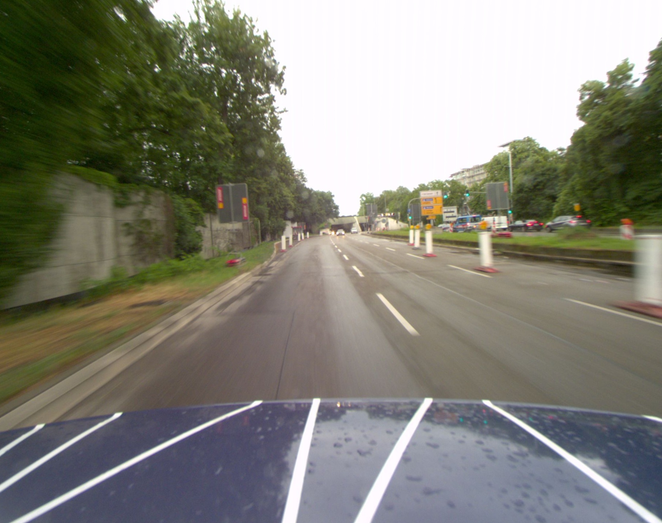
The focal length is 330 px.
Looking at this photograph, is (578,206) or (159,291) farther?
(578,206)

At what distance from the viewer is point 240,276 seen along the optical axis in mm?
11648

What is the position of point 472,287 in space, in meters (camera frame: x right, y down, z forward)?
(3.78, 0.67, 9.18)

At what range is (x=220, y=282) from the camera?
9941 mm

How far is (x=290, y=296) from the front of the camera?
343 inches

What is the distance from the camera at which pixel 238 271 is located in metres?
12.5

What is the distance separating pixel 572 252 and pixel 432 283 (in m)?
6.42

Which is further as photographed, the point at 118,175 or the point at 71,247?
the point at 118,175

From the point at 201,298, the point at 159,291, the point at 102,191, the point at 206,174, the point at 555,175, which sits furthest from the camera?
the point at 555,175

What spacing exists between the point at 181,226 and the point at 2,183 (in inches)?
605

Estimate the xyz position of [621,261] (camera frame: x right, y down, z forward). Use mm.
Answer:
(8814, -35, 10518)

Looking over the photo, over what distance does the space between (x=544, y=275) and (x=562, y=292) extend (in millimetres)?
2576

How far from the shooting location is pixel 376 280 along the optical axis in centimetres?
1083

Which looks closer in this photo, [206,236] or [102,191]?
[102,191]

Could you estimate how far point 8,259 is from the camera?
16.8ft

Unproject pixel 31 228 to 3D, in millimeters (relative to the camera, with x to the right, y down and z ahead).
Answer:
(-5062, -558, 5323)

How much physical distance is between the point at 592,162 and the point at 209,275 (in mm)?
40095

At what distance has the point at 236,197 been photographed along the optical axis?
13.4 m

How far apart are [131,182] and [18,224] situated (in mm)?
10877

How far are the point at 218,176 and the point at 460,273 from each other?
2189cm

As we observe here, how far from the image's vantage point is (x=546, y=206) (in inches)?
1855

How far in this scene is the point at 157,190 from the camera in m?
15.1

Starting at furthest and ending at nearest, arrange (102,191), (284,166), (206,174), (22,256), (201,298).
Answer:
(284,166), (206,174), (102,191), (201,298), (22,256)
